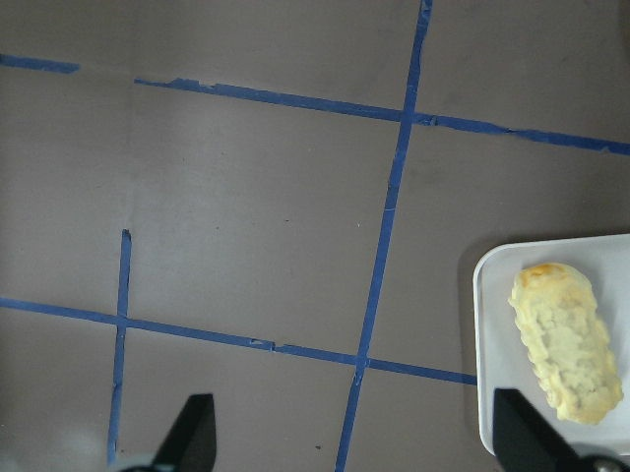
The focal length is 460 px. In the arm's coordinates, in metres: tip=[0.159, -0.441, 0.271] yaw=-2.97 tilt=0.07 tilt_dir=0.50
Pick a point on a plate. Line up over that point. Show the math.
Plate: pixel (602, 256)
Going straight down, the gripper lands at: (349, 258)
Offset right in the picture: about 0.228 m
Offset up in the picture: about 0.001 m
Picture right, in the arm's axes = (cos(yaw), sin(yaw)) = (cos(-2.97), sin(-2.97)) = (-0.985, -0.171)
Picture up, in the arm's axes = (-sin(yaw), cos(yaw)) = (0.171, -0.985)
Move = offset right * picture right + offset up * picture up = 0.228 * (-0.985, -0.171) + 0.001 * (0.171, -0.985) = (-0.224, -0.040) m
New position = tip + move = (0.159, -0.441) + (-0.224, -0.040) = (-0.065, -0.481) m
Distance to move = sqrt((-0.224)^2 + (-0.040)^2) = 0.228 m
Lined up to begin with (within 0.02 m)? 0.228 >= 0.02, so no
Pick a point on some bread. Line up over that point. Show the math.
Bread: pixel (565, 336)
Going straight down, the gripper lands at: (349, 258)
Offset right in the picture: about 0.181 m
Offset up in the picture: about -0.062 m
Picture right, in the arm's axes = (cos(yaw), sin(yaw)) = (cos(-2.97), sin(-2.97)) = (-0.985, -0.171)
Picture up, in the arm's axes = (-sin(yaw), cos(yaw)) = (0.171, -0.985)
Move = offset right * picture right + offset up * picture up = 0.181 * (-0.985, -0.171) + (-0.062) * (0.171, -0.985) = (-0.189, 0.030) m
New position = tip + move = (0.159, -0.441) + (-0.189, 0.030) = (-0.030, -0.411) m
Distance to move = sqrt((-0.189)^2 + 0.030^2) = 0.191 m
Lined up to begin with (within 0.02 m)? 0.191 >= 0.02, so no
